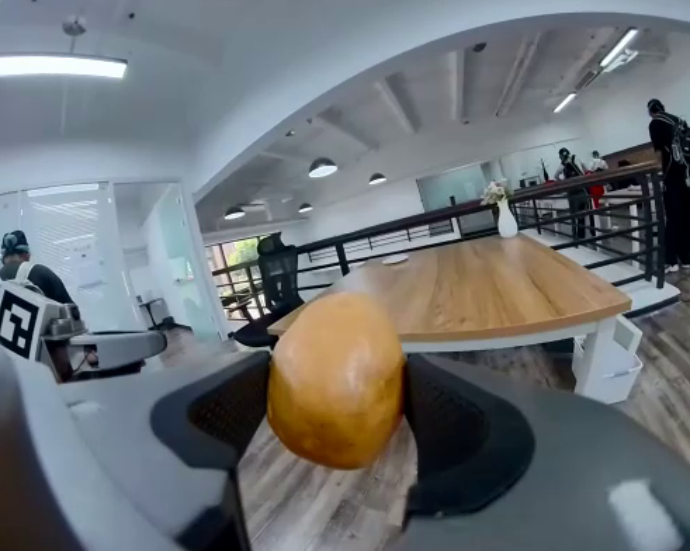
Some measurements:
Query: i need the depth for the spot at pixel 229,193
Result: 5.69 metres.
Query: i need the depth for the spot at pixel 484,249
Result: 0.92 metres.
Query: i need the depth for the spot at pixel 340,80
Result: 1.24 metres.
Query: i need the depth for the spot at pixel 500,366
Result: 1.12 metres.
